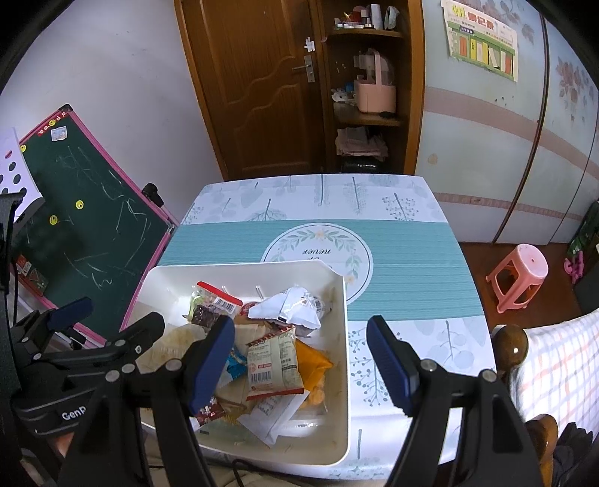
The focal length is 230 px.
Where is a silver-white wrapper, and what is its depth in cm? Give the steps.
Pixel: (292, 306)
Opposite edges: (283, 322), (289, 287)
Apparent size = sqrt((289 - 283)^2 + (322 - 287)^2) = 36 px
True size: about 4.2 cm
Depth = focal length * true size / apparent size = 230 * 4.2 / 36 = 26.8 cm
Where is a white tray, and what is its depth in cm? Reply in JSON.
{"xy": [342, 337], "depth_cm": 23.6}
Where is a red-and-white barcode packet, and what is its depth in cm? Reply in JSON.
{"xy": [273, 363], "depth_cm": 22.5}
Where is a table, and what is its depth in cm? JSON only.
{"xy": [411, 239], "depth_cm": 40.9}
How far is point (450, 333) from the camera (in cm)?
28.0
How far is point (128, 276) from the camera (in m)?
0.560
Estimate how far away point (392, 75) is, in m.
0.698
